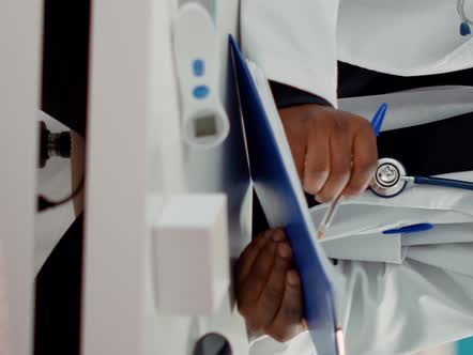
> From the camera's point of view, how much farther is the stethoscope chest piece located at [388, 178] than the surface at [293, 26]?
19.3 cm
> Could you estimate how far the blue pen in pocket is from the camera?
101.2 cm
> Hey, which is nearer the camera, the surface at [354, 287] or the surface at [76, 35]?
The surface at [76, 35]
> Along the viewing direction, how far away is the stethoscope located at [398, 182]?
97.0 cm
